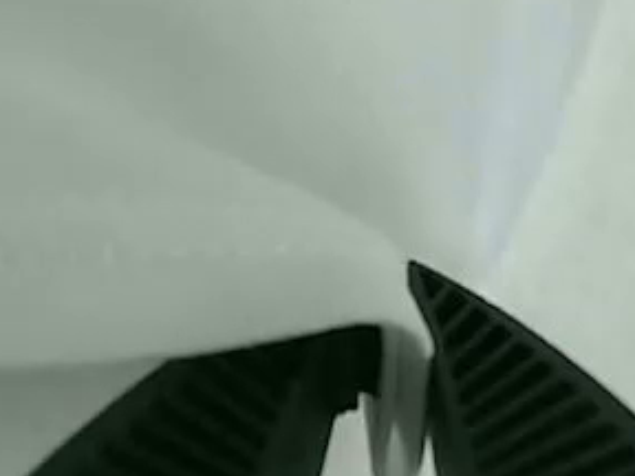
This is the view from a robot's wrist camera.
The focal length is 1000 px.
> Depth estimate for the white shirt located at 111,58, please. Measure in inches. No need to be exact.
5 in
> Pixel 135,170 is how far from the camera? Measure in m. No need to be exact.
0.14 m
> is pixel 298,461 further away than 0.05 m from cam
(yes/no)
Yes
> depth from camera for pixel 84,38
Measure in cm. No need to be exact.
13 cm
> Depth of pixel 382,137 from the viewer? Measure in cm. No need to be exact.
14 cm
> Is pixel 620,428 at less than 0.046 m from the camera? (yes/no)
No
